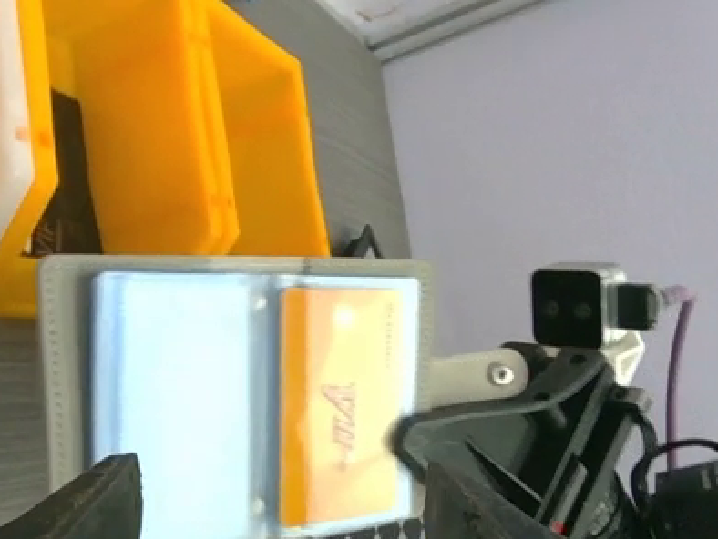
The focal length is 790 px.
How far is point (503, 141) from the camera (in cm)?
84.6
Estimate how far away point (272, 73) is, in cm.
49.2
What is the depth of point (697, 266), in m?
0.757
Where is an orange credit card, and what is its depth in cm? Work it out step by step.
Position in the image: (339, 476)
Opposite edges: (341, 520), (344, 289)
Apparent size = √((344 − 341)² + (520 − 289)²) = 231 px
True size ≈ 8.5 cm
Distance = focal length × true size ÷ apparent size = 790 × 8.5 ÷ 231 = 29.1 cm
